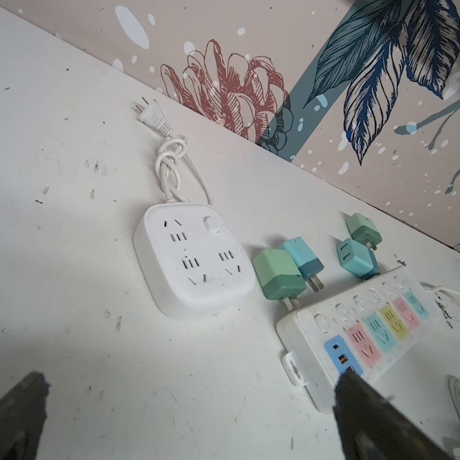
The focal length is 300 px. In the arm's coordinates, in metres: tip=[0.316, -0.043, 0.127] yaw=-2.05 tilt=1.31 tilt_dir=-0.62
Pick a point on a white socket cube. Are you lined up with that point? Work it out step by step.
White socket cube: pixel (194, 263)
Going straight down, the gripper lands at: (86, 458)
Offset right in the picture ≈ 0.052 m
Offset up in the picture ≈ 0.122 m
Picture right, in the arm's axes = (cos(yaw), sin(yaw)) = (cos(-2.05), sin(-2.05)) = (-0.461, -0.887)
Picture up, in the arm's axes = (-sin(yaw), cos(yaw)) = (0.887, -0.461)
Move = offset right × picture right + offset up × picture up = 0.052 × (-0.461, -0.887) + 0.122 × (0.887, -0.461) = (0.084, -0.102) m
Goal = tip + move = (0.316, -0.043) + (0.084, -0.102) = (0.400, -0.145) m
Length of the move = √(0.084² + (-0.102)²) = 0.132 m
Lined up (within 0.02 m)? 0.132 ≥ 0.02, so no
